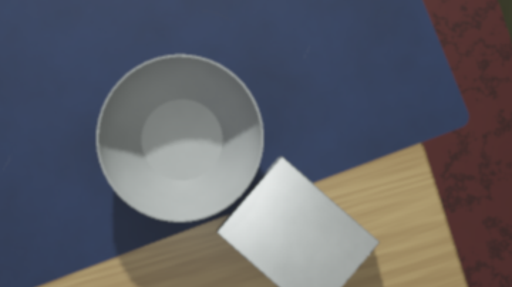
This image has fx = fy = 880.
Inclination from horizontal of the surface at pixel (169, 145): 0°
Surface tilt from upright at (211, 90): 44°
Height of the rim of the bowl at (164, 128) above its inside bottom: 40 mm
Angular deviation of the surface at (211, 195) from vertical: 39°
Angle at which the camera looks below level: 87°
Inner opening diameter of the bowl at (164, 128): 114 mm
